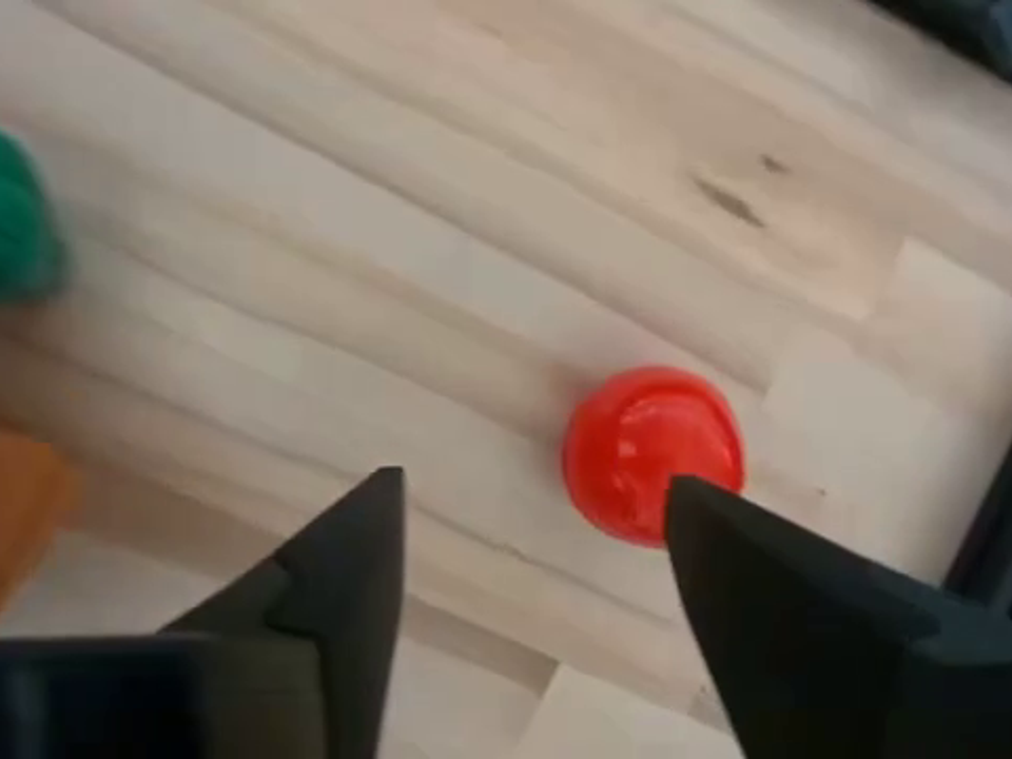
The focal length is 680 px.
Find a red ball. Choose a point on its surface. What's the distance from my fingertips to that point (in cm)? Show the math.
Where the fingertips would meet: at (536, 503), depth ≈ 10.9 cm
Red ball: at (650, 424), depth ≈ 19.8 cm
Ahead = object depth - fingertip depth = 19.8 - 10.9 = 8.9 cm
Right of the fingertips ≈ 4.2 cm
Down from the fingertips ≈ -0.8 cm
Distance = sqrt(ahead^2 + right^2 + down^2) = sqrt(8.9^2 + 4.2^2 + (-0.8)^2) = 9.9 cm
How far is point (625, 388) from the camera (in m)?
0.206
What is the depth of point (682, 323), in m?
0.237
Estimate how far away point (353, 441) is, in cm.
22.7
